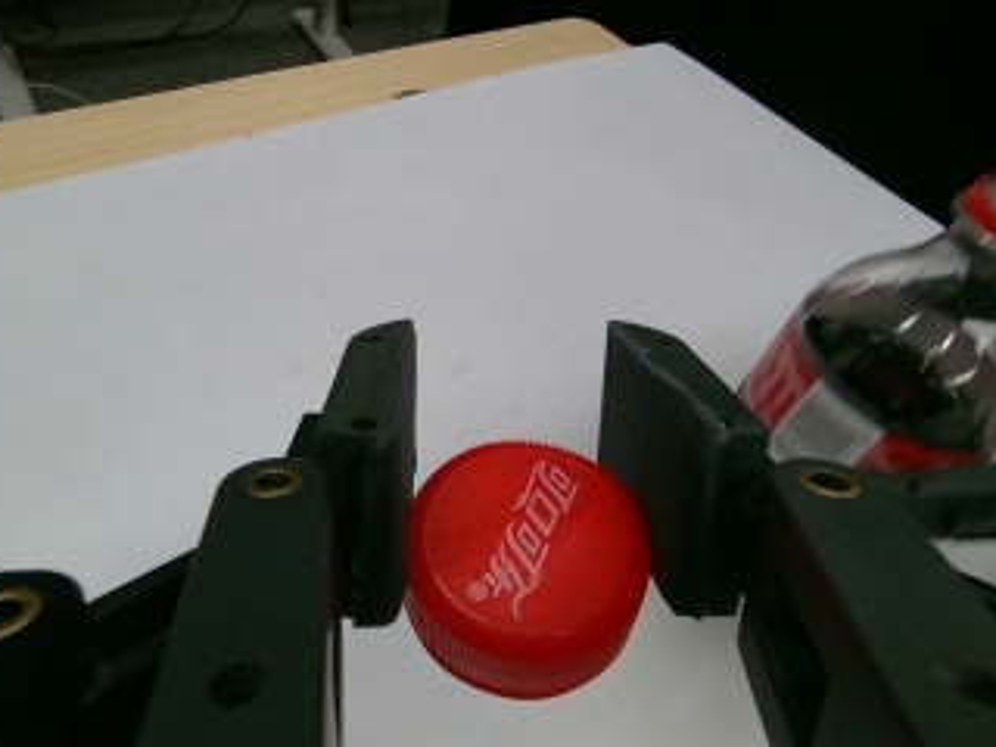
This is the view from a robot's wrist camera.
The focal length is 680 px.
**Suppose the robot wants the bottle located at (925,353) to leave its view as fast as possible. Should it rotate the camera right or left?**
left

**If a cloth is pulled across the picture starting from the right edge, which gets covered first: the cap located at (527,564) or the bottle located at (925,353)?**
the bottle

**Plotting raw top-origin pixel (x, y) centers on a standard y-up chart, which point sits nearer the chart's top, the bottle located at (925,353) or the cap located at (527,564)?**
the cap

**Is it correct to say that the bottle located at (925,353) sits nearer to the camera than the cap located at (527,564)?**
no

